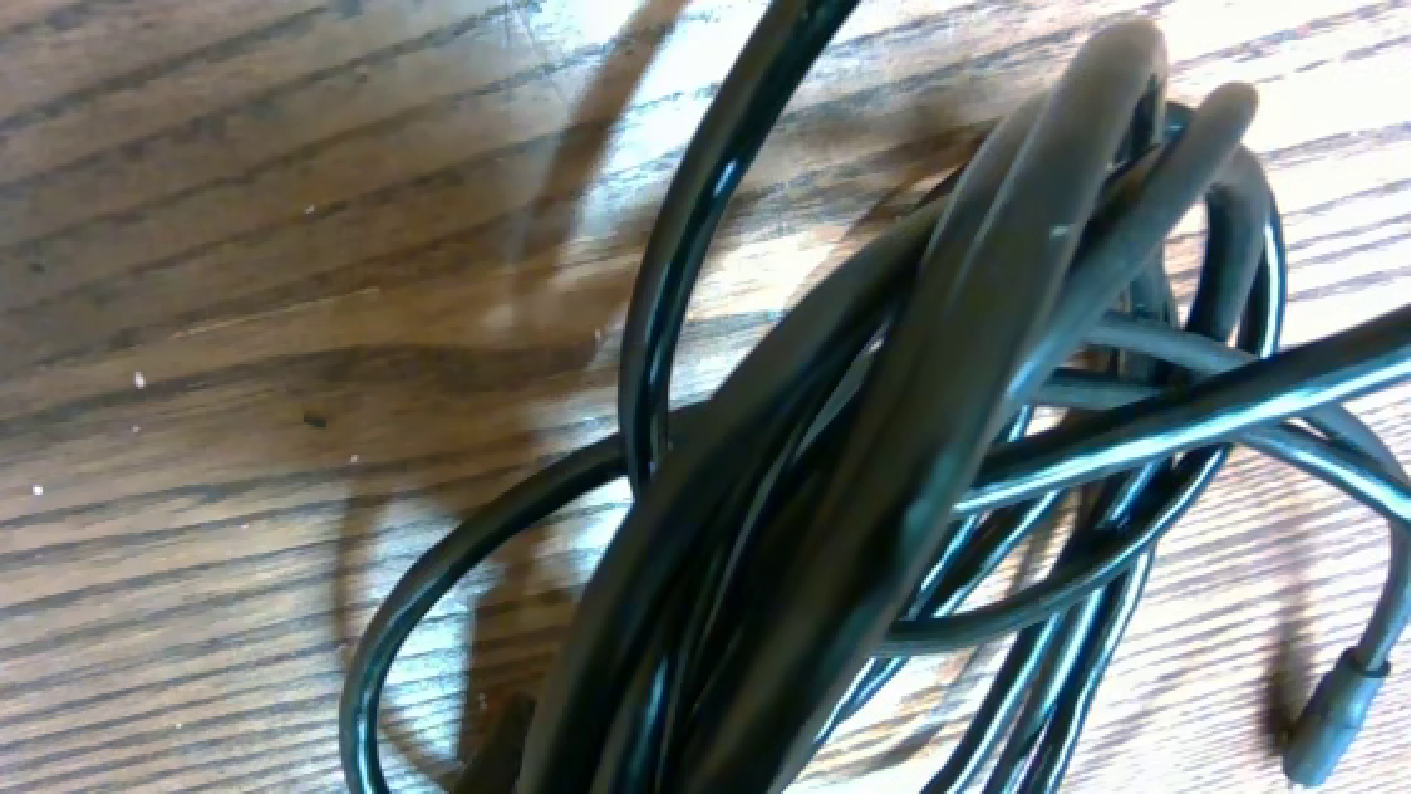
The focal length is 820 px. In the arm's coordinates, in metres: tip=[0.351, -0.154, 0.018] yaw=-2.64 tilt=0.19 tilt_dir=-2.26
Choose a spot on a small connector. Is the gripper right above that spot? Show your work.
Small connector: at (1329, 724)
Spot straight below the gripper: (571, 615)
Gap right in the image ≈ 0.147 m
Gap up in the image ≈ -0.040 m
Image right, in the arm's axes = (cos(yaw), sin(yaw)) = (cos(-2.64), sin(-2.64)) = (-0.877, -0.481)
Image up, in the arm's axes = (-sin(yaw), cos(yaw)) = (0.481, -0.877)
Move = gap right × image right + gap up × image up = 0.147 × (-0.877, -0.481) + (-0.040) × (0.481, -0.877) = (-0.148, -0.036) m
New position = tip + move = (0.351, -0.154) + (-0.148, -0.036) = (0.203, -0.190) m
Length of the move = √((-0.148)² + (-0.036)²) = 0.152 m
Lined up (within 0.02 m)? 0.152 ≥ 0.02, so no
